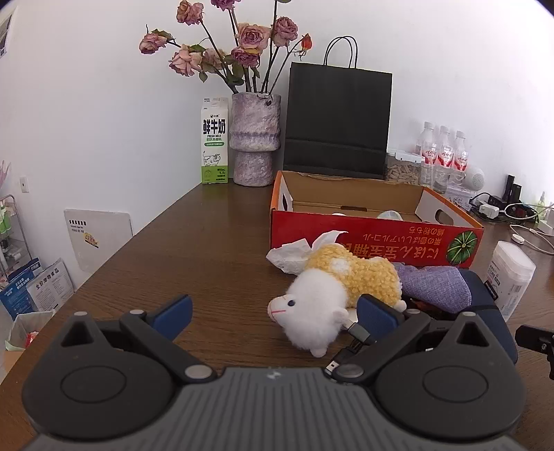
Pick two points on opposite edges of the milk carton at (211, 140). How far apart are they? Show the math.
Physical size ≈ 7.1 cm
Edge pixels: (200, 140), (228, 140)
Size in pixels = 228 - 200 = 28 px
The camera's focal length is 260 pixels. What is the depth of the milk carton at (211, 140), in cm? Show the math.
Distance = focal length * physical size / size in pixels = 260 * 7.1 / 28 = 65.9 cm
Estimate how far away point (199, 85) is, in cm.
65.4
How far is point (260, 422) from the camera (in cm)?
4.2
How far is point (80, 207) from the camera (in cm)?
87.6
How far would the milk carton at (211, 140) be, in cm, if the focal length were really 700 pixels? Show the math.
Distance = focal length * physical size / size in pixels = 700 * 7.1 / 28 = 177.5 cm
